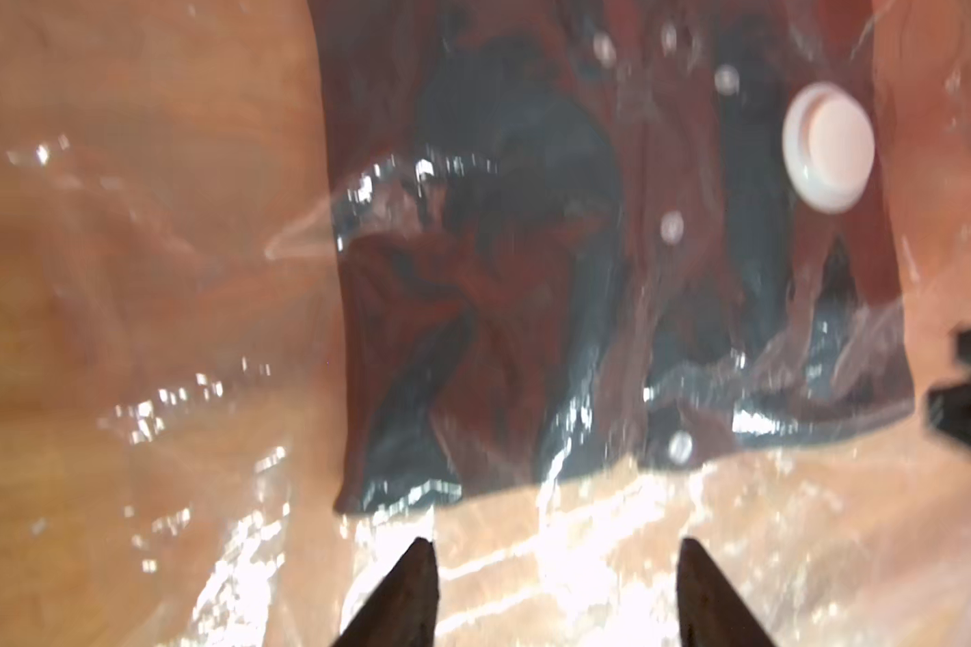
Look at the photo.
**If a pan meant to centre the white round valve cap seen at x=829, y=145 went the wrong way, which edge of the view would the white round valve cap seen at x=829, y=145 drift toward, right or left? Answer in JSON.**
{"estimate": "right"}

**Which side should I shove the white round valve cap seen at x=829, y=145 from, left or right, so it slides out of the frame across the closer side edge? Answer in JSON.**
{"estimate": "left"}

